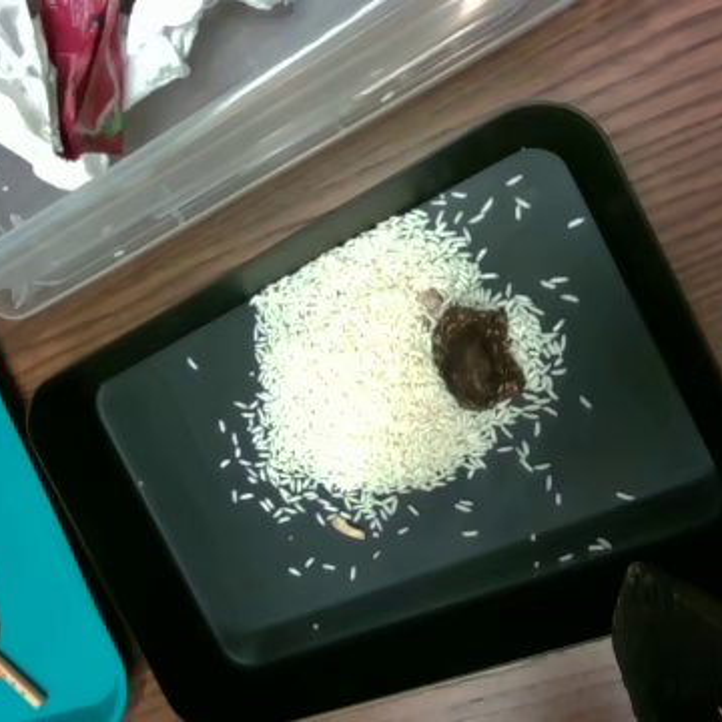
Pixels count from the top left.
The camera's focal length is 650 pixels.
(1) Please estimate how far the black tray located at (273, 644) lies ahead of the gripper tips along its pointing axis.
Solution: The remaining forward travel before the fingers are even with the black tray located at (273, 644) is 17 centimeters.
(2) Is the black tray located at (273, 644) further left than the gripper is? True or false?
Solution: true
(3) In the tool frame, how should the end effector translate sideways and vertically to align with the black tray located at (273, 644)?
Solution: To line the gripper up with the black tray located at (273, 644) in its own frame, it should move 2 centimeters to the left and 20 centimeters down.
